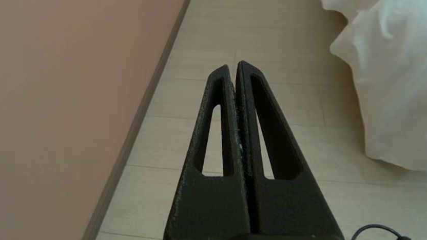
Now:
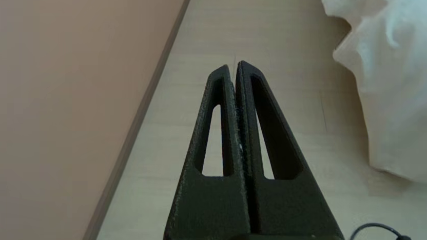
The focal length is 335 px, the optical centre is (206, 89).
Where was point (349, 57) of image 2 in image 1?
[345, 49]
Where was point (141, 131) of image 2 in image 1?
[144, 123]
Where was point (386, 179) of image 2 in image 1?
[381, 169]
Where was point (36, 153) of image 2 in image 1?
[46, 138]
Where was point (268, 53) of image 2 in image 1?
[268, 49]
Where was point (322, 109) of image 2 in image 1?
[320, 102]
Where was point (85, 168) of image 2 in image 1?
[91, 156]
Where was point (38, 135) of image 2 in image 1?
[48, 120]
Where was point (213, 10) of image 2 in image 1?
[214, 7]
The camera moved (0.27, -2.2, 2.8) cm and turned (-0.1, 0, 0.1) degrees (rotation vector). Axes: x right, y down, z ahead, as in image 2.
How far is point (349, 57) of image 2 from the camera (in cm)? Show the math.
In image 1: (345, 49)
Lens distortion: small
With the camera's turn undone = (345, 49) rotated by (0.1, 0, -0.1) degrees = (345, 48)
Shift in y = 48 − 57 = -9 px, too small to triangulate
Depth by eye ≈ 73.6 cm
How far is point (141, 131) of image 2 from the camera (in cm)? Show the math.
In image 1: (144, 123)
Lens distortion: small
With the camera's turn undone = (144, 123) rotated by (0.1, 0, -0.1) degrees = (144, 123)
Shift in y = 123 − 131 = -8 px, too small to triangulate
Depth by eye ≈ 101.2 cm
